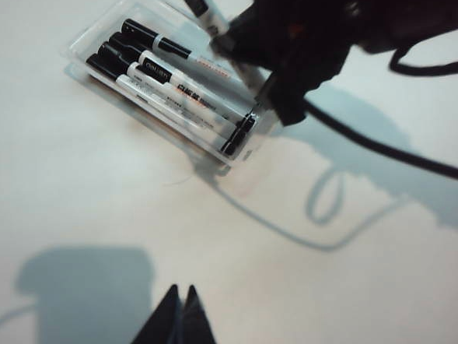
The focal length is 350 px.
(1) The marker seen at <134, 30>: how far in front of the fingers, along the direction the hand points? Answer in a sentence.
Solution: The forward offset of the marker seen at <134, 30> from the gripper's fingertips along the gripper's pointing direction is 243 mm.
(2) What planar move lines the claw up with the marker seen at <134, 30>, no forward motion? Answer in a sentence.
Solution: In the plane normal to the approach direction, the tool must move to align with the marker seen at <134, 30> by 61 mm to the left and 29 mm up.
